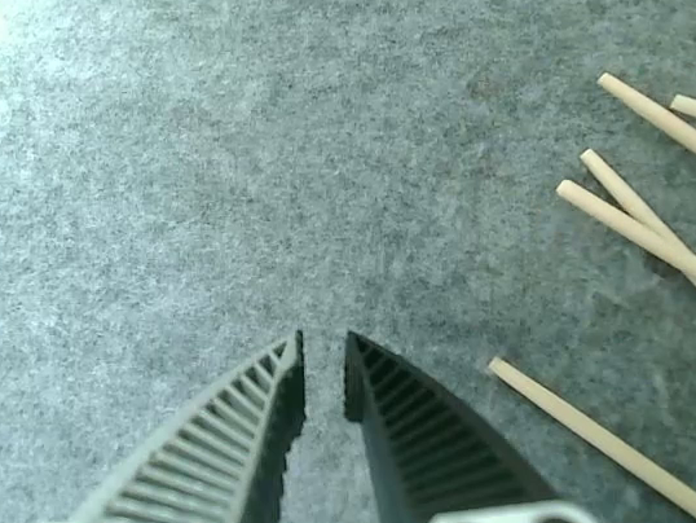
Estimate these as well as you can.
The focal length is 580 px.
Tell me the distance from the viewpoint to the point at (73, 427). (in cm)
19.0
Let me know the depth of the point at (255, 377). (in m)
0.118
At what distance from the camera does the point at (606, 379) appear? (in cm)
17.1
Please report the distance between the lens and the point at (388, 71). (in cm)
20.4
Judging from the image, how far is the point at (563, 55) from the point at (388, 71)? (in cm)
5.9
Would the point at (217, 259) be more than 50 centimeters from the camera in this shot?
No.
